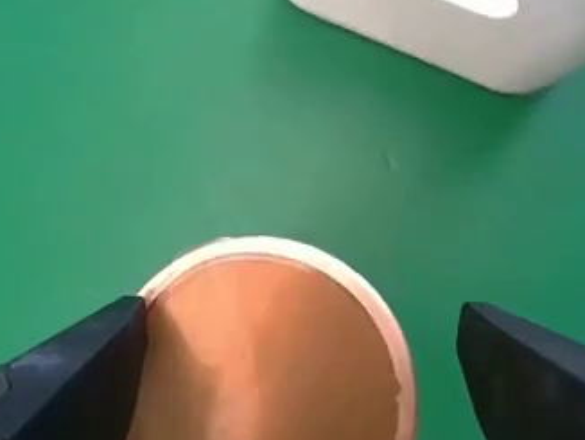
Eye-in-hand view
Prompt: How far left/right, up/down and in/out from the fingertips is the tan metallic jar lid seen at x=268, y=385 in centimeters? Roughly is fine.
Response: 0 cm to the left, 1 cm down, 0 cm back.

